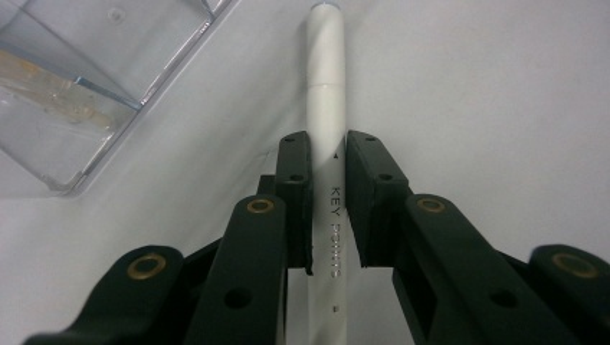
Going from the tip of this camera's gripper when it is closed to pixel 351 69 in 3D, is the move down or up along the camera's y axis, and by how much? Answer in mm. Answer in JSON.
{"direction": "up", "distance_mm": 33}

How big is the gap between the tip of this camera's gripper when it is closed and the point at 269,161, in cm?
1.8

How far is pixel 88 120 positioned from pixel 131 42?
0.033 meters

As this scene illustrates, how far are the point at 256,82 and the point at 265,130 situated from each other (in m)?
0.018

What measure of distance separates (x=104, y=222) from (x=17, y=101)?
0.055 metres

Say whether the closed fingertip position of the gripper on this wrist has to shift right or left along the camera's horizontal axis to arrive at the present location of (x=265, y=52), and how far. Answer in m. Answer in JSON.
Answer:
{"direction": "left", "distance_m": 0.019}

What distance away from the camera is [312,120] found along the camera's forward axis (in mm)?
95

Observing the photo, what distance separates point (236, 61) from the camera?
0.375ft

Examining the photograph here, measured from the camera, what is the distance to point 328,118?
0.093m

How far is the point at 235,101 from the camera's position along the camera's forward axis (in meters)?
0.114

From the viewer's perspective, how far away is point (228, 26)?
11.5 cm

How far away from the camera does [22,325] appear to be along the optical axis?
4.41 inches

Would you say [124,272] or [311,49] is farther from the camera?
[311,49]

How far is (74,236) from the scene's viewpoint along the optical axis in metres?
0.113

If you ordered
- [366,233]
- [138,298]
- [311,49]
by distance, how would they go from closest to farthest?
[138,298] → [366,233] → [311,49]

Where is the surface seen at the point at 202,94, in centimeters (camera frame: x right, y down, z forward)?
(-3.8, -2.9, 11.4)

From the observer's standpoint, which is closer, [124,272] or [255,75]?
[124,272]

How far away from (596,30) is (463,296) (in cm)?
12.6

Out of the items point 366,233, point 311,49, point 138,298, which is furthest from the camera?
point 311,49

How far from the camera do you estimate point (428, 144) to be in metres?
0.113

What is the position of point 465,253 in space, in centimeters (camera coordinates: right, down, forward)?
(2.9, 1.5, 5.7)

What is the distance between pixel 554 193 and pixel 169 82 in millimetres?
146

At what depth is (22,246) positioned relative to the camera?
0.113m

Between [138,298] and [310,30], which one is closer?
[138,298]

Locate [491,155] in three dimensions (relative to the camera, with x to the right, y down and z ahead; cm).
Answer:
(6.7, -0.6, 11.2)

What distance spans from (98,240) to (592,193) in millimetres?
179

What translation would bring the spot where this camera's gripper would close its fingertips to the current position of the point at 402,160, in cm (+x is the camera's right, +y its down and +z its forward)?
(3.0, 0.0, 0.5)
